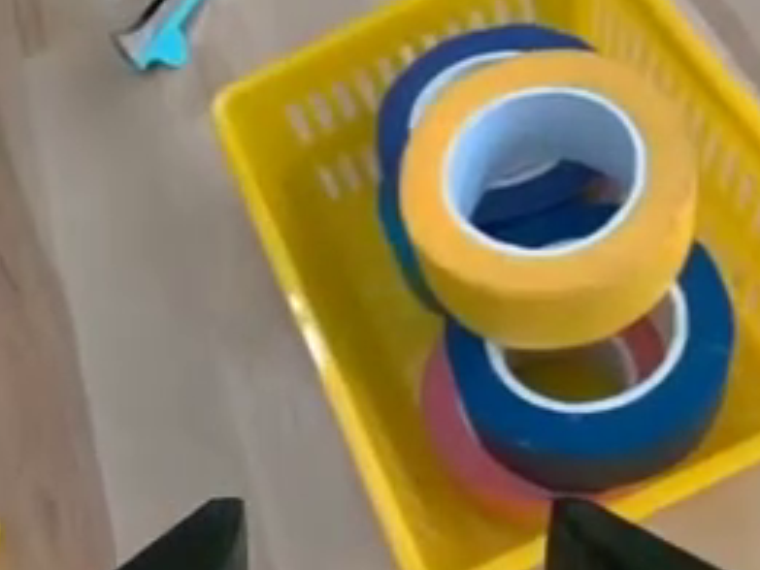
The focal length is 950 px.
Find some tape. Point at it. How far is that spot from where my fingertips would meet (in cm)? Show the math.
Where the fingertips would meet: at (409, 535), depth ≈ 10.9 cm
Tape: at (551, 106), depth ≈ 20.4 cm
Forward = object depth - fingertip depth = 20.4 - 10.9 = 9.5 cm
Right of the fingertips ≈ 4.0 cm
Down from the fingertips ≈ -7.6 cm
Distance = √(forward² + right² + down²) = √(9.5² + 4.0² + (-7.6)²) = 12.8 cm
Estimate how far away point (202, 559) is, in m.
0.087
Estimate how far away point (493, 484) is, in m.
0.215
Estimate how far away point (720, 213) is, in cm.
23.1
